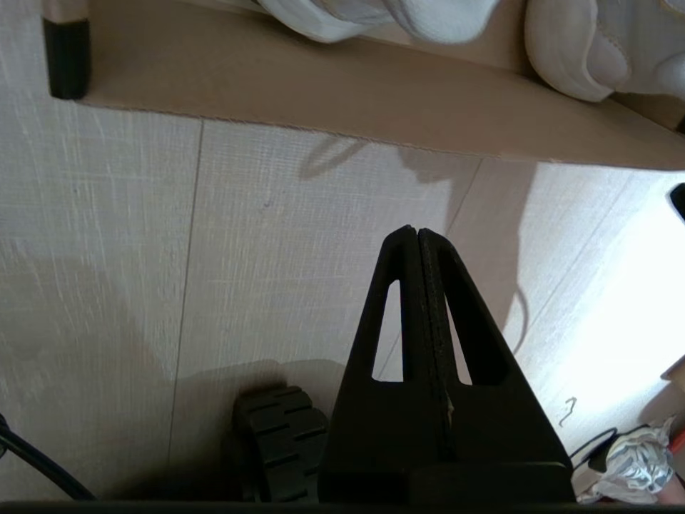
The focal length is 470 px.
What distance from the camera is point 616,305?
633 mm

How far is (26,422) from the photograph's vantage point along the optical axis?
332 mm

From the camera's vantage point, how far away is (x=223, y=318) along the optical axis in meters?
0.353

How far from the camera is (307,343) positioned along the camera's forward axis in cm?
41.0

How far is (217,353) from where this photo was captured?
37.3cm

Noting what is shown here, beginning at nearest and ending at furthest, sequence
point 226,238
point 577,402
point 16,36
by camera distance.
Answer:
point 16,36, point 226,238, point 577,402

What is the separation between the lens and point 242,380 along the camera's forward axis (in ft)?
1.322

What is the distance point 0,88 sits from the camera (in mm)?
219

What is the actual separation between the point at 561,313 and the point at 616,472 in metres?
0.703

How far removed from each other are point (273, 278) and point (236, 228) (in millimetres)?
55

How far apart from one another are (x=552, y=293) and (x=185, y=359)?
40.9 centimetres

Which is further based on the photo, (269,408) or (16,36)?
(269,408)

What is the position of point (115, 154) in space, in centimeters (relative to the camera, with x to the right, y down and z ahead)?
(-12.0, -5.4, 25.6)

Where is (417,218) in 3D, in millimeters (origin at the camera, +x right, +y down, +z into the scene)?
(61, -32, 375)

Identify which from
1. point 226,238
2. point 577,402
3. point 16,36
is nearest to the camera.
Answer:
point 16,36

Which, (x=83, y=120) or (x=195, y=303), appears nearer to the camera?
(x=83, y=120)

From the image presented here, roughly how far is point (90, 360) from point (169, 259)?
94 mm

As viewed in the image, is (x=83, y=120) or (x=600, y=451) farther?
(x=600, y=451)

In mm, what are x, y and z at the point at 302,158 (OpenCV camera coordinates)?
(-25, -64, 304)

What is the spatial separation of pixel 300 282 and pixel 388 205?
3.56 inches

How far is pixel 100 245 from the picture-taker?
282 mm

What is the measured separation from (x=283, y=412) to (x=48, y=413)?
165 millimetres

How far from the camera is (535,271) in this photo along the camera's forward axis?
49.0 cm
